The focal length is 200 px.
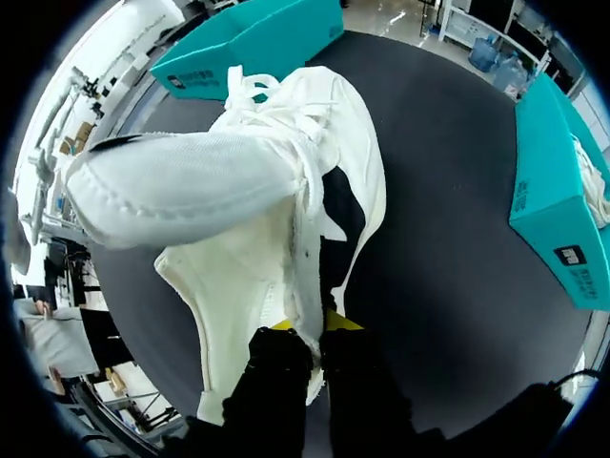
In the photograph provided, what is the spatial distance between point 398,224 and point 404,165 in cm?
7.6

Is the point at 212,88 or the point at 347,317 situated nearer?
the point at 347,317

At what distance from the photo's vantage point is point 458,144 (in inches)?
8.26

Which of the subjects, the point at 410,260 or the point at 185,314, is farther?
the point at 185,314

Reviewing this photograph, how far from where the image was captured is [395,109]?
234mm

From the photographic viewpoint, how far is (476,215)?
0.195 m

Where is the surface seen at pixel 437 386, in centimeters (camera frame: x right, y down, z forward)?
(15.9, 20.1, 17.2)

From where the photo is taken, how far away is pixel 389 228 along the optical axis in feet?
0.705

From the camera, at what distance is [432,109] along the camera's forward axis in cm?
22.4

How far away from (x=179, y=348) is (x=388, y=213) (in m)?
0.394

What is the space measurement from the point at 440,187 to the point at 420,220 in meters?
0.053

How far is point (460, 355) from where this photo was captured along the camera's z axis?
0.568ft

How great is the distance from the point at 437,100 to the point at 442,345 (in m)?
0.354

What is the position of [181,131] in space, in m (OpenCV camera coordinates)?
(-0.294, -0.224, 0.315)

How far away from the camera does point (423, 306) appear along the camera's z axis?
0.195 m

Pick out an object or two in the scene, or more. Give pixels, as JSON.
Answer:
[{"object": "shoe", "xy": [256, 209]}]

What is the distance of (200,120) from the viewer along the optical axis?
30.5 centimetres

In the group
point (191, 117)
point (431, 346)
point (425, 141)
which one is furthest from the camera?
point (191, 117)
